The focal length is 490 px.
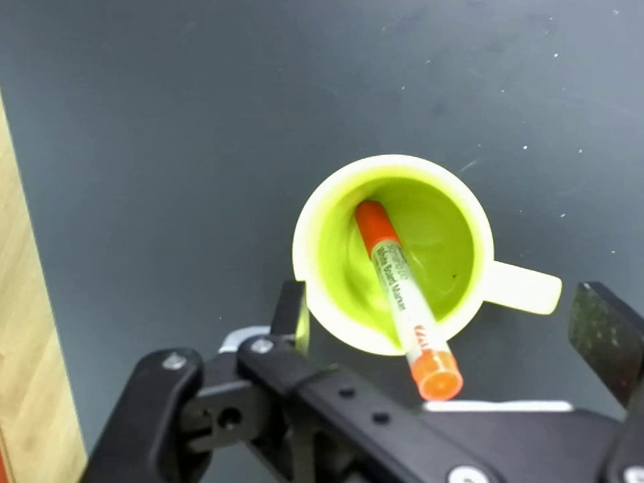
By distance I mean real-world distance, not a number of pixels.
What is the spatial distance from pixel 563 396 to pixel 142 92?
1.094 feet

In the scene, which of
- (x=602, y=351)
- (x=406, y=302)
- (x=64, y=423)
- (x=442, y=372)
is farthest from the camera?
(x=64, y=423)

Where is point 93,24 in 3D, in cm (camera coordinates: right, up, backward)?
(-16.0, 15.2, -35.6)

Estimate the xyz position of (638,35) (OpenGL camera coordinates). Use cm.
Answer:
(17.8, 11.6, -26.9)

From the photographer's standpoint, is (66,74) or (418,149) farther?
(66,74)

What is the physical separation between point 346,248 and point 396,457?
0.20m

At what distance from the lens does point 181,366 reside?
0.11 m

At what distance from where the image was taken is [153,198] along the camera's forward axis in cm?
34.4

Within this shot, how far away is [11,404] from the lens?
125.6cm

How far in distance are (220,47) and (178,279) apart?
0.16 meters

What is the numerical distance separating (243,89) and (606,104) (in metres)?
0.22

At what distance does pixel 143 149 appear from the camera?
13.62 inches

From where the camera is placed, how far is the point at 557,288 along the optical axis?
209 millimetres

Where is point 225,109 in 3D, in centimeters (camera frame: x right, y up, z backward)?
(-6.3, 8.8, -33.1)

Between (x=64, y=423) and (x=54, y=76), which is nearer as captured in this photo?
(x=54, y=76)

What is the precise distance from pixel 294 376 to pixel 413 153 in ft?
0.73

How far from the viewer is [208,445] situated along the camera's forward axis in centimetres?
11.4

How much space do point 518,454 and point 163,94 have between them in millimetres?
326

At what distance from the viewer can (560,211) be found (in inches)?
10.96

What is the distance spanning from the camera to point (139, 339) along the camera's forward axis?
347mm

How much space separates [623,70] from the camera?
0.887 feet

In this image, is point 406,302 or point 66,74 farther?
point 66,74

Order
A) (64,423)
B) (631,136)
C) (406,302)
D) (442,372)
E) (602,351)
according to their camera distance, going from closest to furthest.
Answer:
(602,351), (442,372), (406,302), (631,136), (64,423)
